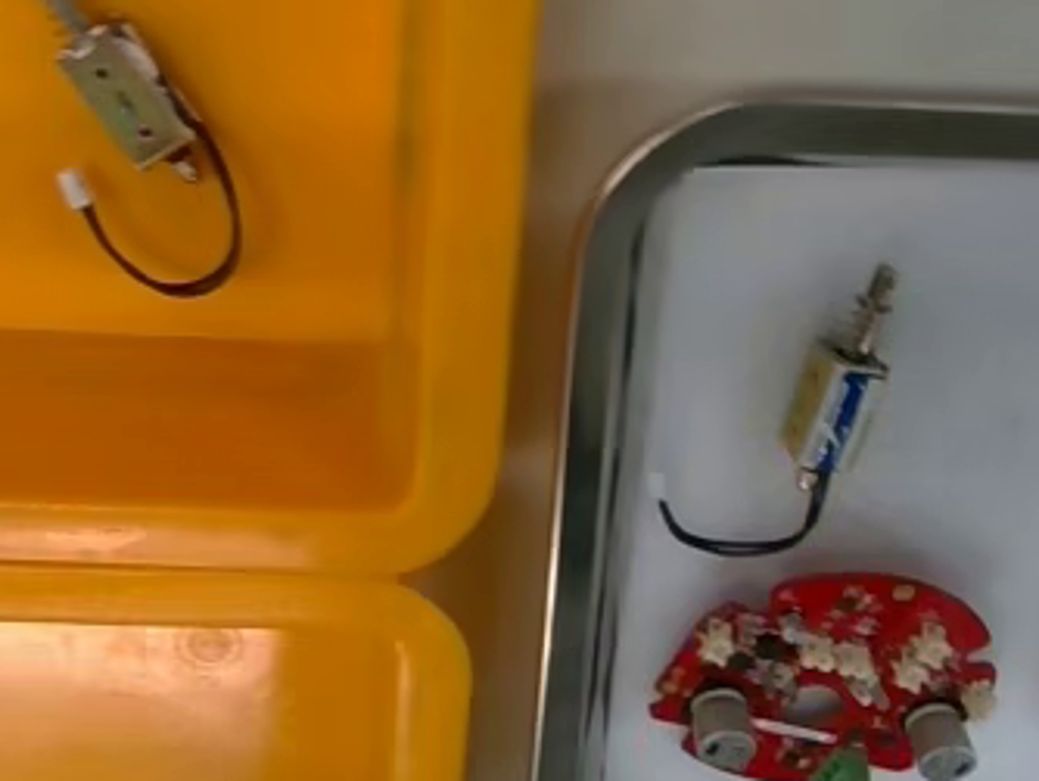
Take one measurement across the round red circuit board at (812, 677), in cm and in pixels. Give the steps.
True size ≈ 9.2 cm
Edges: (656, 695), (983, 658)
Size in the image = √((983 - 656)² + (695 - 658)²) = 329 px
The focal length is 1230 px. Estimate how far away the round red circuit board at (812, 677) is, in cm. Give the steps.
Distance from the camera = focal length × true size / size in the image = 1230 × 9.2 / 329 = 34.4 cm
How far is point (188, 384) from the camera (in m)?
0.287
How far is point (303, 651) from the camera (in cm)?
34.4
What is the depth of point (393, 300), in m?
0.296
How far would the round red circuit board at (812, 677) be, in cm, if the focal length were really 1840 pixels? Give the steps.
Distance from the camera = focal length × true size / size in the image = 1840 × 9.2 / 329 = 51.5 cm
